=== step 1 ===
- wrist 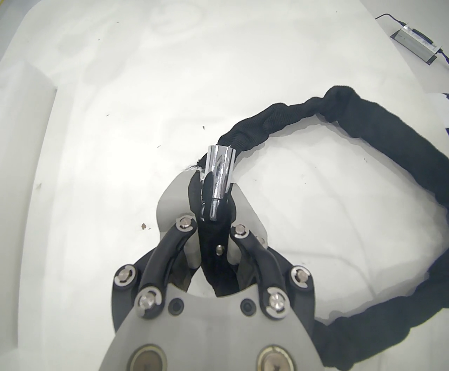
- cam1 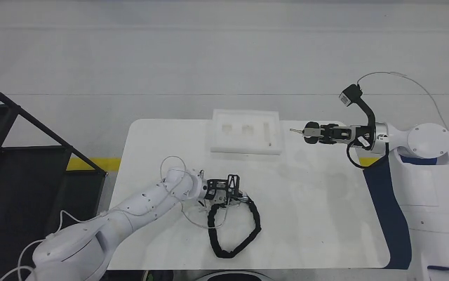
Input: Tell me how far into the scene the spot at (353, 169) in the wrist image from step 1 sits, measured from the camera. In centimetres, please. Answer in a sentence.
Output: From the lens, the spot at (353, 169) in the wrist image from step 1 is about 13.1 centimeters away.
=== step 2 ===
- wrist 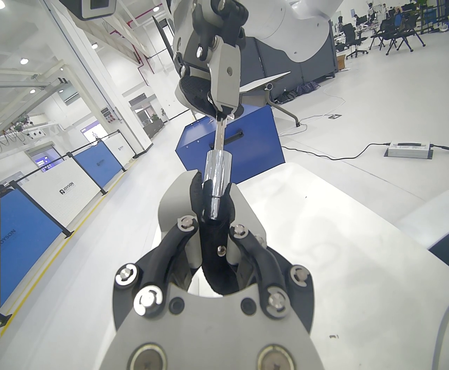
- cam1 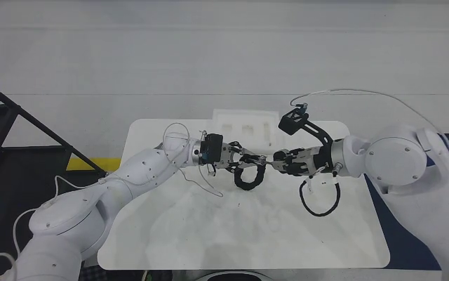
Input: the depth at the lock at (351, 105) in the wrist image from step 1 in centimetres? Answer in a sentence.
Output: From the lens, the lock at (351, 105) in the wrist image from step 1 is about 13.0 centimeters away.
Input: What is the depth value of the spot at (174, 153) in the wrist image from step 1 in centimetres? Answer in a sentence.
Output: The camera's distance to the spot at (174, 153) in the wrist image from step 1 comes out to 15.8 centimeters.
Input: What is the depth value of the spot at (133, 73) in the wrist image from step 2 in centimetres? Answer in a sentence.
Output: The distance between the lens and the spot at (133, 73) in the wrist image from step 2 is 631.5 centimeters.
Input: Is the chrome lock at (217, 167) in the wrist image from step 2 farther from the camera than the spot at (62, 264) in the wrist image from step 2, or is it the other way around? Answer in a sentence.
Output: Between the chrome lock at (217, 167) in the wrist image from step 2 and the spot at (62, 264) in the wrist image from step 2, the more distant from the lens is the spot at (62, 264) in the wrist image from step 2.
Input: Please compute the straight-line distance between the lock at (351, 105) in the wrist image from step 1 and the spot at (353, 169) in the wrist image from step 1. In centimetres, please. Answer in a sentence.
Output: The vector from the lock at (351, 105) in the wrist image from step 1 to the spot at (353, 169) in the wrist image from step 1 has a length of 5.2 centimeters.
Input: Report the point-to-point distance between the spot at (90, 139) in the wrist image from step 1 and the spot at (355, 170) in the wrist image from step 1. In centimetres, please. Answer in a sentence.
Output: Taking depth into account, the spot at (90, 139) in the wrist image from step 1 and the spot at (355, 170) in the wrist image from step 1 are 25.4 centimeters apart.
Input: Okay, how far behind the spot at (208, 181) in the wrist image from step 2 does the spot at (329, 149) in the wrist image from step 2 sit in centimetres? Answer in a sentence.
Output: From the camera, the spot at (329, 149) in the wrist image from step 2 is more distant than the spot at (208, 181) in the wrist image from step 2 by 152.3 centimeters.
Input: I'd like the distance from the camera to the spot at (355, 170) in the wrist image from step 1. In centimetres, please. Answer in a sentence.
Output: Relative to the camera, the spot at (355, 170) in the wrist image from step 1 sits at a depth of 13.0 centimeters.
